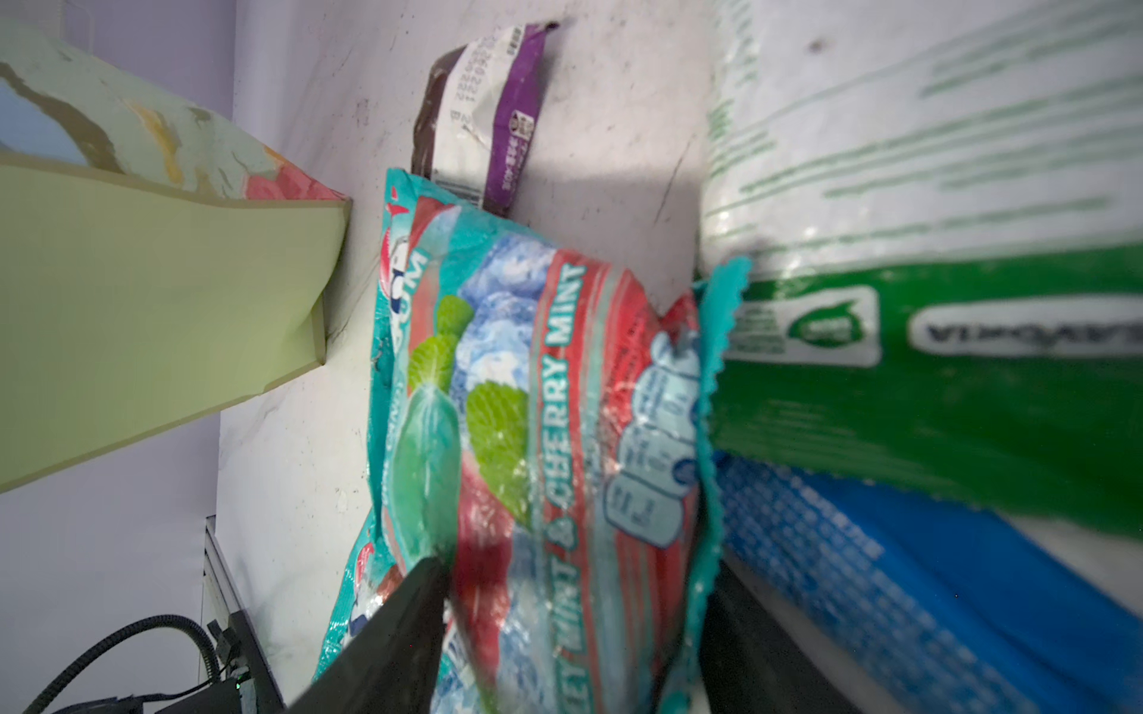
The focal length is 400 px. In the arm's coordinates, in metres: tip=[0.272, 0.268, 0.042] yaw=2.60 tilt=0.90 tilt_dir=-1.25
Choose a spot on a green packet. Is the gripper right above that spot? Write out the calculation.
Green packet: pixel (923, 187)
Where the gripper would land: (560, 573)
Gap right in the picture ≈ 0.067 m
Gap up in the picture ≈ 0.066 m
Picture right, in the arm's axes = (cos(yaw), sin(yaw)) = (cos(2.60), sin(2.60)) = (-0.857, 0.516)
Picture up, in the arm's axes = (-sin(yaw), cos(yaw)) = (-0.516, -0.857)
Move = gap right × picture right + gap up × picture up = 0.067 × (-0.857, 0.516) + 0.066 × (-0.516, -0.857) = (-0.091, -0.022) m
Target = tip + move = (0.272, 0.268) + (-0.091, -0.022) = (0.181, 0.246) m
Length of the move = √((-0.091)² + (-0.022)²) = 0.094 m
Lined up (within 0.02 m)? 0.094 ≥ 0.02, so no
